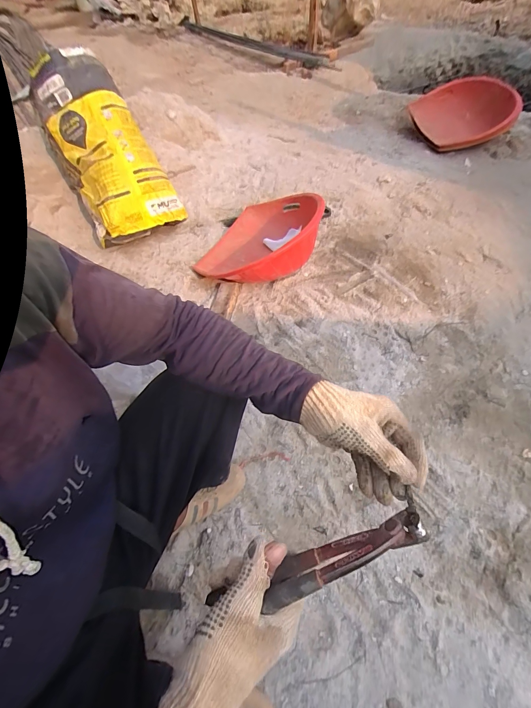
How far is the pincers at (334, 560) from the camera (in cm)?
28.4
